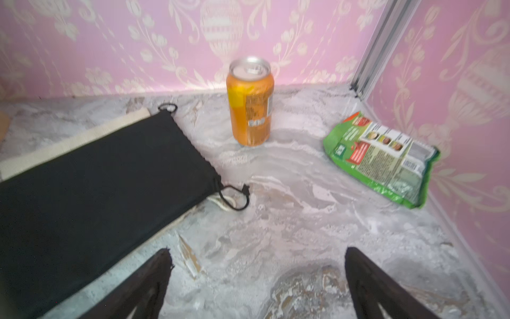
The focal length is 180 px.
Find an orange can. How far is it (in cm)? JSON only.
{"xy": [250, 101], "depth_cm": 23.0}
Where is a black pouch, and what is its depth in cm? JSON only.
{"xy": [91, 182], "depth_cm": 24.3}
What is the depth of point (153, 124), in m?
0.305
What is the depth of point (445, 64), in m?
0.277
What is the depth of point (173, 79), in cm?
40.5
